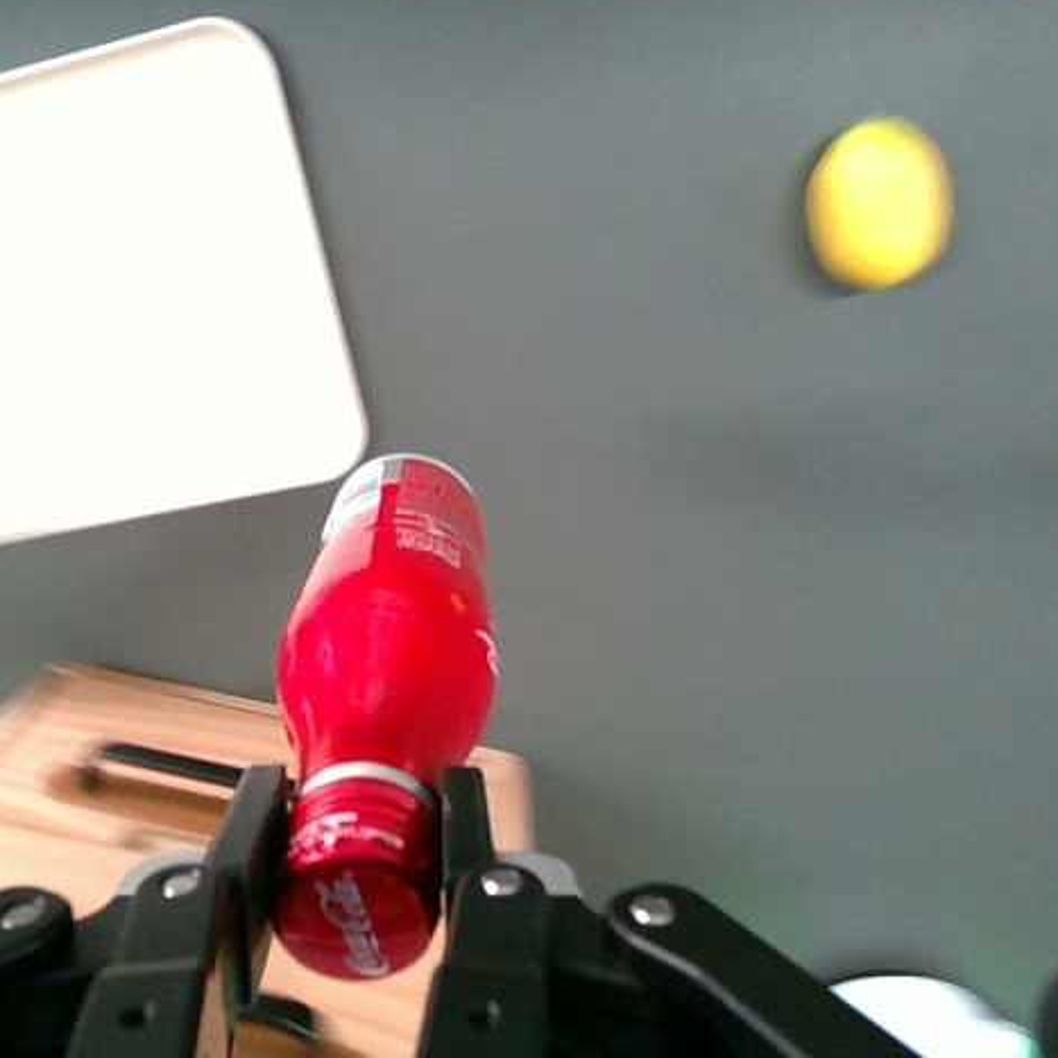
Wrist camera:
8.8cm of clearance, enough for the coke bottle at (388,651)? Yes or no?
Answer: Yes
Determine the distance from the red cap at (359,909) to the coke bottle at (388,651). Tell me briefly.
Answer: The distance separating the red cap at (359,909) and the coke bottle at (388,651) is roughly 5.4cm.
